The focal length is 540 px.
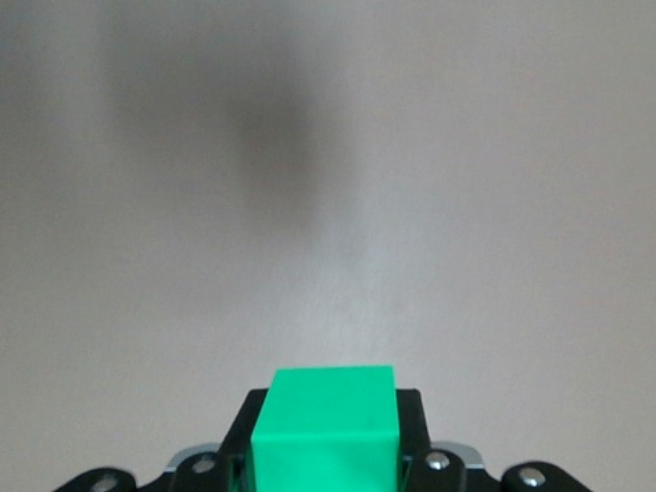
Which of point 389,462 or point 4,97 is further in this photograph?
point 4,97

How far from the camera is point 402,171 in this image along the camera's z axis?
347mm

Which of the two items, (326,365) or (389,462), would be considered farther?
(326,365)

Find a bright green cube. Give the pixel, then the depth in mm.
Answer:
(325, 460), 129 mm

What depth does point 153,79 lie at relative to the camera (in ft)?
1.100

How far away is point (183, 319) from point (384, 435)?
252mm

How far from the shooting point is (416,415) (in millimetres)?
142

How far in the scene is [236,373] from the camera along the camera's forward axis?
361mm

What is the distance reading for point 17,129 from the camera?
337 mm

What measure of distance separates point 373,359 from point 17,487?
243 mm

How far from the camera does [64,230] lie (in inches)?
13.60

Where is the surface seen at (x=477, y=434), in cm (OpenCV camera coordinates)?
(10.5, 13.2, 37.3)

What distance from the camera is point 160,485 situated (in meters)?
0.123

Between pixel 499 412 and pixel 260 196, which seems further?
pixel 499 412

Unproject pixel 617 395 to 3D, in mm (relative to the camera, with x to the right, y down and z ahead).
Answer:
(207, 108, 372)

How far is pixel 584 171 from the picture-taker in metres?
0.350

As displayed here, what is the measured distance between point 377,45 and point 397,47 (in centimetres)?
1.3

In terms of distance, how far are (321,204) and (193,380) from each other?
14.2 centimetres
